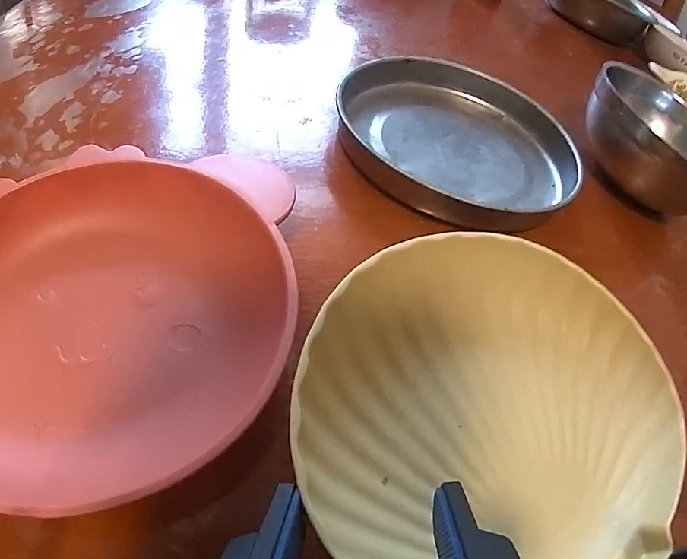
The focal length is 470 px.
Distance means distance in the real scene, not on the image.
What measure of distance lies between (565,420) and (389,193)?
0.412 feet

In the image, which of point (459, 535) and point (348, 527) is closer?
point (459, 535)

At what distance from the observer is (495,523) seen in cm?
13.4

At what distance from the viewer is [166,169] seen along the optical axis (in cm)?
17.2

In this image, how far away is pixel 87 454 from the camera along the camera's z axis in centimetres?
12.6

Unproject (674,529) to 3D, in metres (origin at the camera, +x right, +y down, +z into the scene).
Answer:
(0.145, 0.101, 0.143)

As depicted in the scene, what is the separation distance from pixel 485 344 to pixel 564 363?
3.4 cm

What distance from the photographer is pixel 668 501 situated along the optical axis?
12.4 centimetres

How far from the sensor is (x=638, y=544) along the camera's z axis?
118 mm

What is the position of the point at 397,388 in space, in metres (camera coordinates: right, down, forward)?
(0.018, 0.036, 0.150)

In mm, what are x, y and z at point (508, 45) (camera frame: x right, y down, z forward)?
(145, -227, 379)

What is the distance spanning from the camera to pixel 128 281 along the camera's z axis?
0.171 metres

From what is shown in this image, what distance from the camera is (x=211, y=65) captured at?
273 mm

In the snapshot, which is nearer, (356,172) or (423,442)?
(423,442)

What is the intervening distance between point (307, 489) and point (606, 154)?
25.8 centimetres

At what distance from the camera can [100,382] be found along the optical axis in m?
0.144

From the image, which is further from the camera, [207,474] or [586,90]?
[586,90]

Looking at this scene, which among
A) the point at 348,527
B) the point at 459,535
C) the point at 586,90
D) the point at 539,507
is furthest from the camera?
the point at 586,90

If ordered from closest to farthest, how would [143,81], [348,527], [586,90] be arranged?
1. [348,527]
2. [143,81]
3. [586,90]

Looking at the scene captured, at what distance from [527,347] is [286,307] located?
9.4 cm

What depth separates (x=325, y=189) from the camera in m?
0.216

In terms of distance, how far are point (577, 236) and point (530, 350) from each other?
10.0 centimetres

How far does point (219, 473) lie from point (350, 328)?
6.3 centimetres
